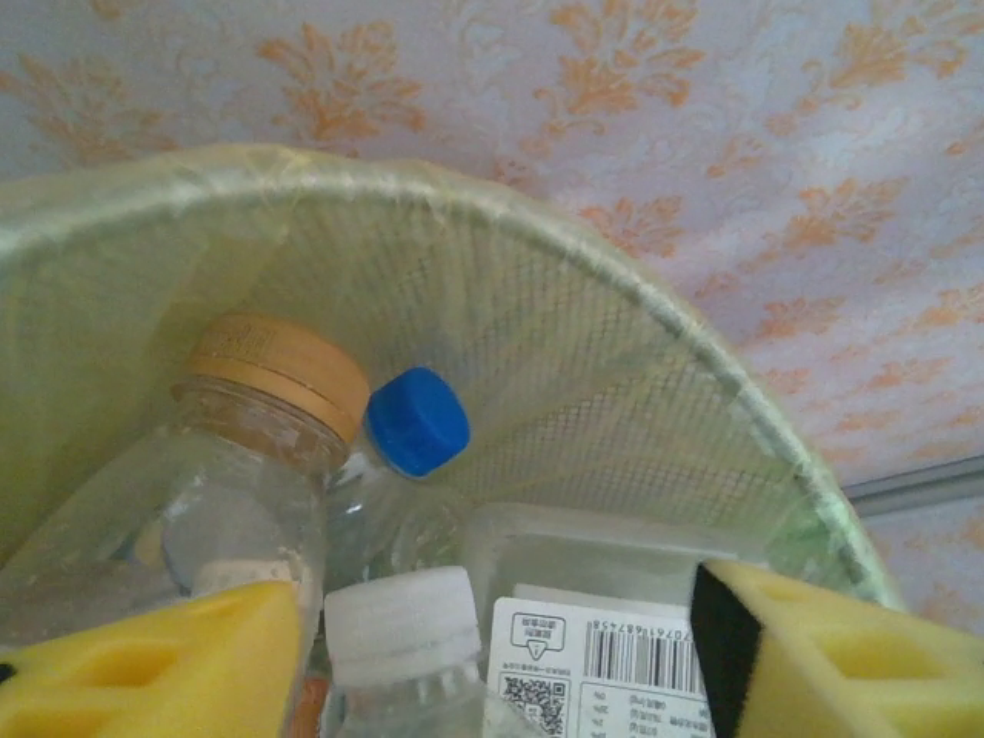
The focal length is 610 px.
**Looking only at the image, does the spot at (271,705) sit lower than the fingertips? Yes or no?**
yes

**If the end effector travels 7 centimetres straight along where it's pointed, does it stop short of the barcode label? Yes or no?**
no

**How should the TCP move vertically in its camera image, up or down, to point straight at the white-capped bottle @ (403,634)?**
down

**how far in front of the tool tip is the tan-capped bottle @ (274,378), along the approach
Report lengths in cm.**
4.7

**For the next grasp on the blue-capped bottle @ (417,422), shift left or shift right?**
left

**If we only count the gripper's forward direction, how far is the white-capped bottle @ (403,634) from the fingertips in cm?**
1.2

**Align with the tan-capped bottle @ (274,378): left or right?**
left

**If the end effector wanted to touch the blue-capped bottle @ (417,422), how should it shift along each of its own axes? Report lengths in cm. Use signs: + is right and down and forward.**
(-2.3, 2.2, 8.8)

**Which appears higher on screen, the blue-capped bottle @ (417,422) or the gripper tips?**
the blue-capped bottle @ (417,422)

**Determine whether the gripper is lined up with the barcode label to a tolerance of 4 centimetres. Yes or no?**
no

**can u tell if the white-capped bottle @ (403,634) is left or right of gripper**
left

